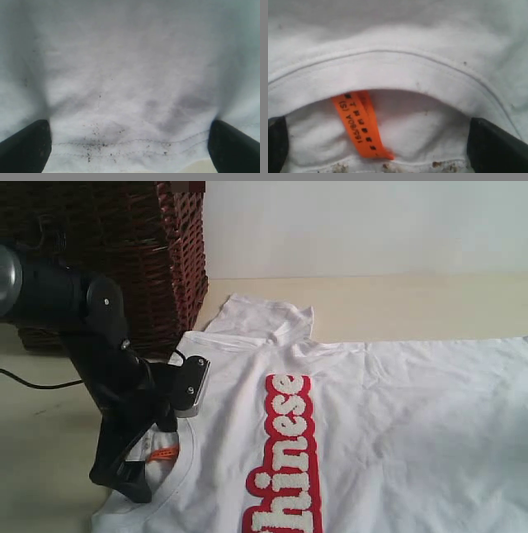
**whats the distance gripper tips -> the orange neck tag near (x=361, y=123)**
1.1 centimeters.

